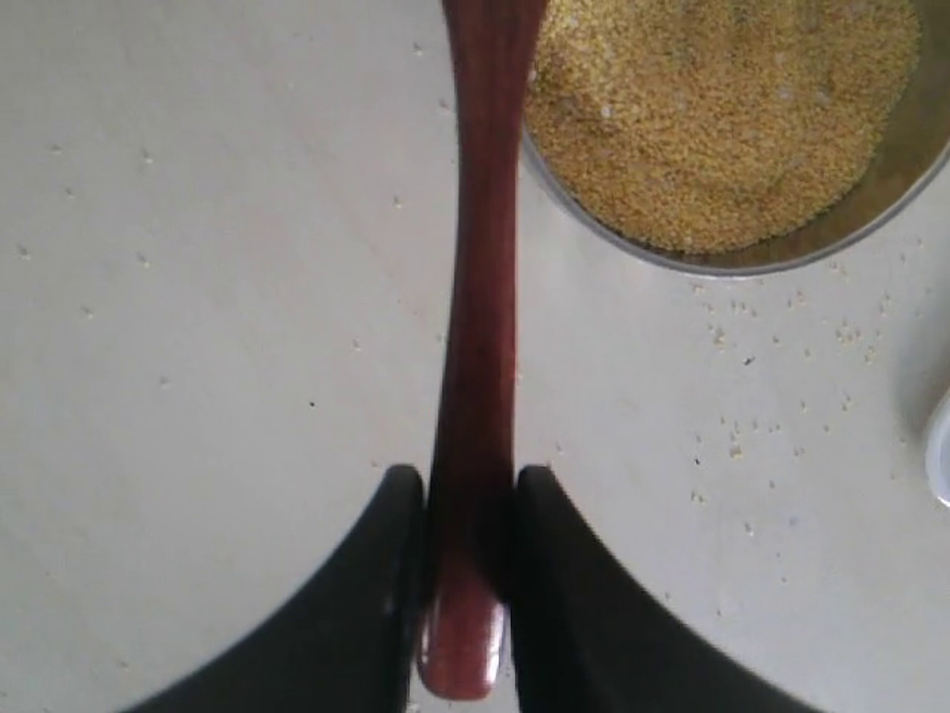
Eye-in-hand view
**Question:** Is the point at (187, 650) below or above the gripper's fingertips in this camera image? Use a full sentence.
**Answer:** The point at (187, 650) appears below the gripper's fingertips in the camera image.

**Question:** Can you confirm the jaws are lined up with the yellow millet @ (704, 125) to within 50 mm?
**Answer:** no

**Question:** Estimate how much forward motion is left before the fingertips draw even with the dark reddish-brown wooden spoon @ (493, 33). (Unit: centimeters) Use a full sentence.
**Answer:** Only counting the approach direction, the dark reddish-brown wooden spoon @ (493, 33) is forward of the fingertip plane by 0.9 cm.

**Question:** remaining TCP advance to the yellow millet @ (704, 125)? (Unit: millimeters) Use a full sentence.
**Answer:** To be level with the yellow millet @ (704, 125), the gripper must still advance 109 mm.

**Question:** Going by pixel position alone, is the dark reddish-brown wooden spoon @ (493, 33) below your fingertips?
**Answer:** No.

